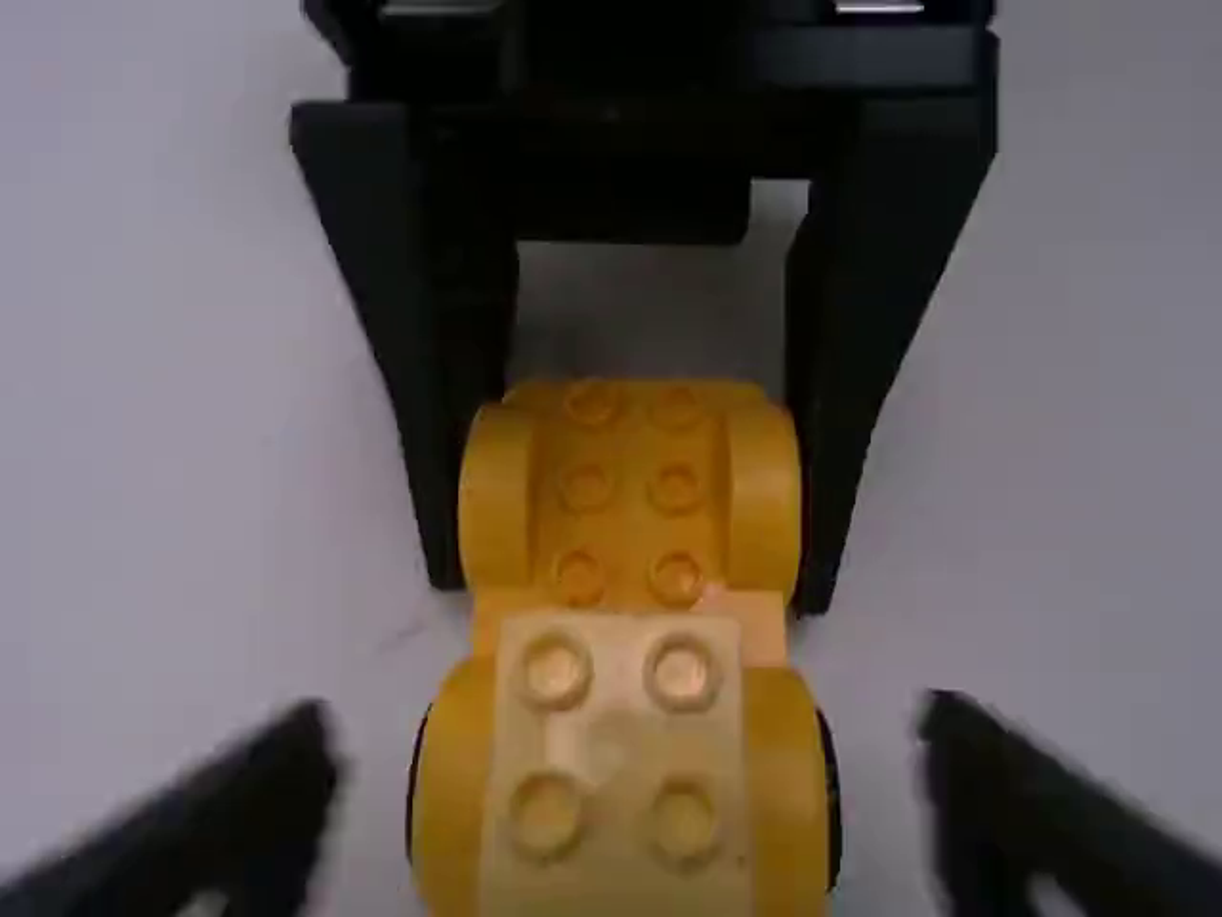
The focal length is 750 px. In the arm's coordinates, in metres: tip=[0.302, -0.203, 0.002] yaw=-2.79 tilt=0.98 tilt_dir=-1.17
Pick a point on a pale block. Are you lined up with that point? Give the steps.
Pale block: at (621, 734)
Where the gripper would land if lowered straight down: (633, 741)
Offset right in the picture ≈ -0.002 m
Offset up in the picture ≈ 0.001 m
Picture right, in the arm's axes = (cos(yaw), sin(yaw)) = (cos(-2.79), sin(-2.79)) = (-0.939, -0.344)
Picture up, in the arm's axes = (-sin(yaw), cos(yaw)) = (0.344, -0.939)
Move = offset right × picture right + offset up × picture up = -0.002 × (-0.939, -0.344) + 0.001 × (0.344, -0.939) = (0.002, 0.000) m
New position = tip + move = (0.302, -0.203) + (0.002, 0.000) = (0.304, -0.203) m
Length of the move = √(0.002² + 0.000²) = 0.002 m
Lined up (within 0.02 m)? 0.002 < 0.02, so yes
